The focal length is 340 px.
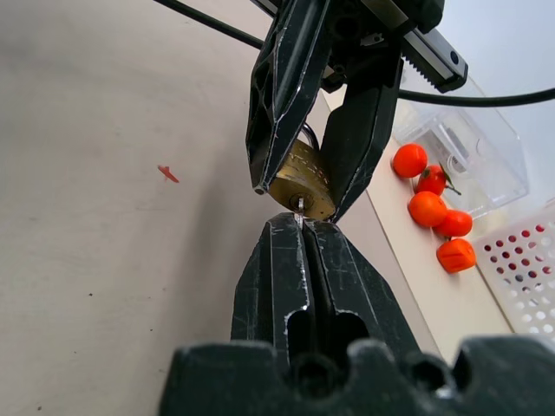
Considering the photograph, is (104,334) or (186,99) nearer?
(104,334)

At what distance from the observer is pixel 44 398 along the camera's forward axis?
113mm

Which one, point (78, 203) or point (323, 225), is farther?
point (78, 203)

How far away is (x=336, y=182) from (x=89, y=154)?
12.7 centimetres

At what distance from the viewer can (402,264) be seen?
330 millimetres

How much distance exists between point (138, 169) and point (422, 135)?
0.42 m

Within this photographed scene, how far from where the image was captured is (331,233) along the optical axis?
80mm

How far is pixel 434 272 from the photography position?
366 millimetres

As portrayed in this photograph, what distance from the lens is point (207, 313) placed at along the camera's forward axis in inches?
6.52

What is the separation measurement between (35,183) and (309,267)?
13.7 centimetres

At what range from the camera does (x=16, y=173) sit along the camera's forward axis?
14.6cm

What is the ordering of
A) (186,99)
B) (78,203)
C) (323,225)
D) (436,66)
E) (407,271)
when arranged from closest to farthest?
(323,225) → (436,66) → (78,203) → (186,99) → (407,271)

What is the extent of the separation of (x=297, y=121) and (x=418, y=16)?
5.6 centimetres

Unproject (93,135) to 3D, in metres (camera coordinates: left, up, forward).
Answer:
(0.096, 0.038, 0.180)

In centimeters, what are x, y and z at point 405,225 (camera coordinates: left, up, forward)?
(-14.6, -2.1, 37.9)

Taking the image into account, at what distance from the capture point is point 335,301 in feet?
0.20

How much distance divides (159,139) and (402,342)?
7.31 inches

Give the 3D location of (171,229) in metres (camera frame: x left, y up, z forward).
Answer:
(0.054, -0.012, 0.179)

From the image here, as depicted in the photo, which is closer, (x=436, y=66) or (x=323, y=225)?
(x=323, y=225)

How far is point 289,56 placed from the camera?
0.10 meters

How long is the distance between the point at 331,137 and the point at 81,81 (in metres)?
0.15

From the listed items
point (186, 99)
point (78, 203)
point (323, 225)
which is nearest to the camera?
point (323, 225)

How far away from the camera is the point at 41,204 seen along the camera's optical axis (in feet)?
0.48
